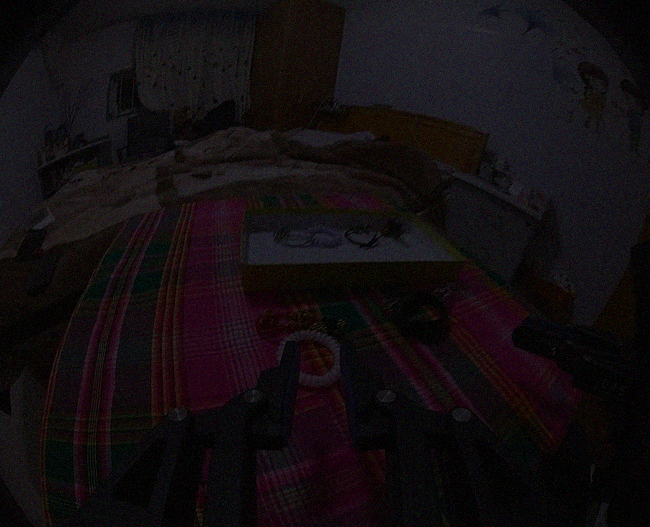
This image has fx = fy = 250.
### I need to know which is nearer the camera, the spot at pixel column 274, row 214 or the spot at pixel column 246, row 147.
The spot at pixel column 274, row 214

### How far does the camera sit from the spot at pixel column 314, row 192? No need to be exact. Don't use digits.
Seven hundred thirty-nine millimetres

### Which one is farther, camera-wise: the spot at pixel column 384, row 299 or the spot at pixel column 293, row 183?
The spot at pixel column 293, row 183

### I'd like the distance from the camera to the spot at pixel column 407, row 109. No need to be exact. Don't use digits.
One thousand three hundred seventeen millimetres

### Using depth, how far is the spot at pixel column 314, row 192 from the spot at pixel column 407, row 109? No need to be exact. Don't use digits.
One thousand two hundred thirty millimetres

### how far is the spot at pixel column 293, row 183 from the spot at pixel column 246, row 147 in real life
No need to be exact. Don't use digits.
Six hundred thirty millimetres

